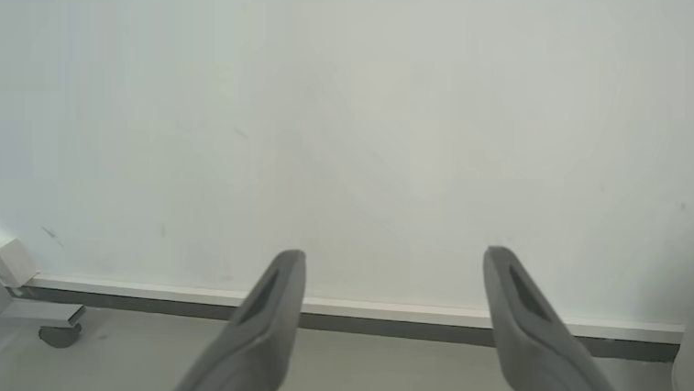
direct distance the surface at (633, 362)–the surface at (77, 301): 97.5 cm
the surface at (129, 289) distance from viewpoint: 84.7 cm
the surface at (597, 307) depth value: 54.8 cm
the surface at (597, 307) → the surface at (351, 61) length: 43.8 cm
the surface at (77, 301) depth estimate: 90.9 cm
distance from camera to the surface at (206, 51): 58.1 cm
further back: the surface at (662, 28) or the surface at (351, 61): the surface at (351, 61)
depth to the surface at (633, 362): 55.5 cm
